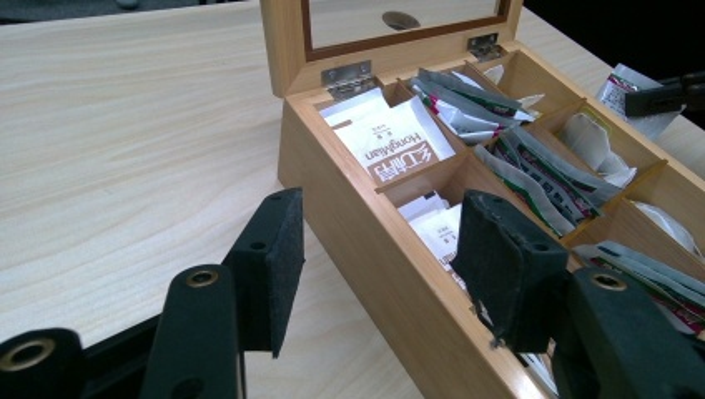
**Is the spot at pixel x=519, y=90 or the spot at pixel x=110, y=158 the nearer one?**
The spot at pixel x=110, y=158.

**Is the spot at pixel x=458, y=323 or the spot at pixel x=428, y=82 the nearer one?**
The spot at pixel x=458, y=323.

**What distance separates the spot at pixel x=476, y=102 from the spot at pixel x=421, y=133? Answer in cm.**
5.0 centimeters.

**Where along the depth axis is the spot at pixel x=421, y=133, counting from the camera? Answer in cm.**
22.1 centimeters.

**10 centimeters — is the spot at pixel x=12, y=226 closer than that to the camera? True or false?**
False.

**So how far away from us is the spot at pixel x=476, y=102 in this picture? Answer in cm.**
23.9 centimeters.

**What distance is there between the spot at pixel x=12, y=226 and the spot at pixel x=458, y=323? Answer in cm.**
24.8 centimeters.

